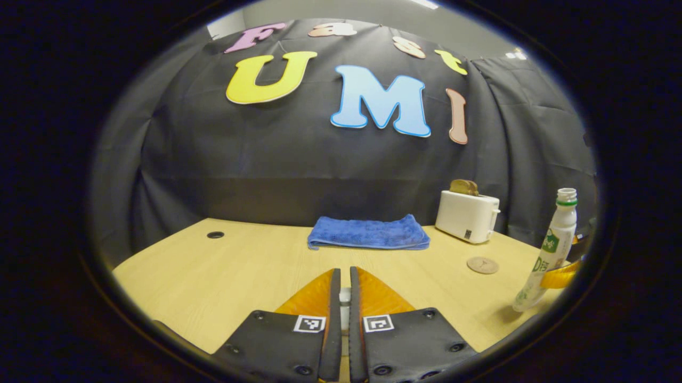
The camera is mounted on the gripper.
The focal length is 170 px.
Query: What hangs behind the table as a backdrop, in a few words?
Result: A black cloth with colourful letters
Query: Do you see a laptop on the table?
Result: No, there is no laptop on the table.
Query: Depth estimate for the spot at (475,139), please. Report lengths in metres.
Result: About 0.581 m from the camera.
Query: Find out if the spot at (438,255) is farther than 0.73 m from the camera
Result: no
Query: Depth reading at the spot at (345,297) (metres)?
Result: Somewhere near 0.085 m.
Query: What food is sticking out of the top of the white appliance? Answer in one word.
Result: Bread
